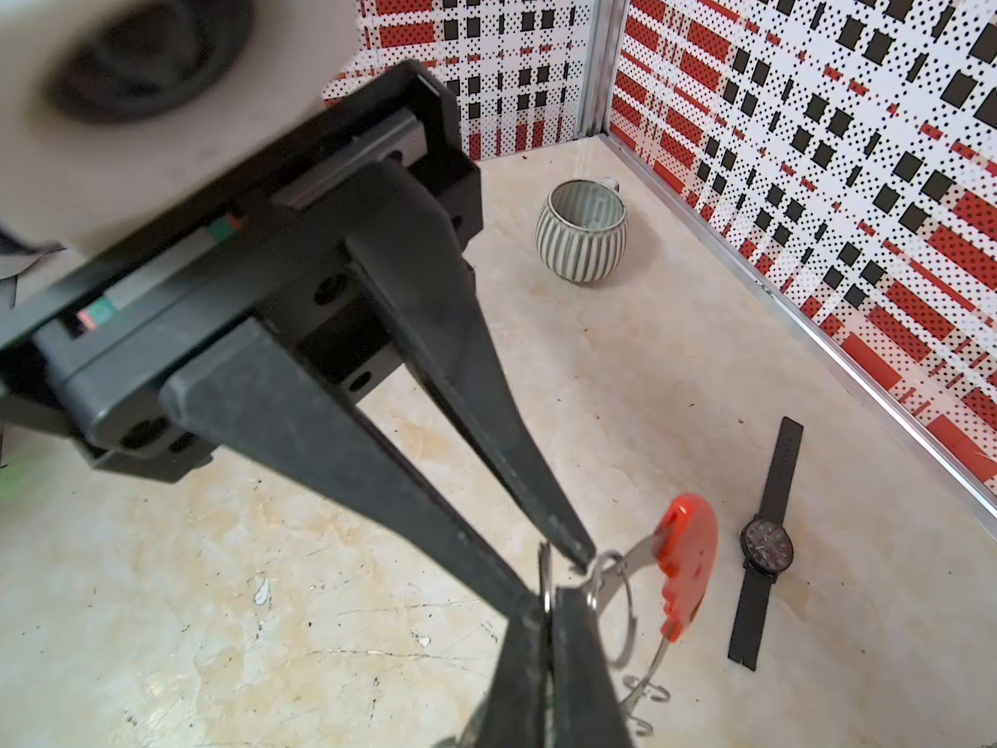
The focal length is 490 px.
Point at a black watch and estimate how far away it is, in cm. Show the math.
Position in the image: (764, 541)
Opposite edges: (754, 669), (777, 437)
Span in pixels = sqrt((777 - 754)**2 + (669 - 437)**2) = 233 px
Physical span ~ 19.0 cm
Depth = focal length * physical span / span in pixels = 490 * 19.0 / 233 = 40.0 cm
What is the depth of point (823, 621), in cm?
37.6
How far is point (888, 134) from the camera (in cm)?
46.9
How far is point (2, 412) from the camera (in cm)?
8.9
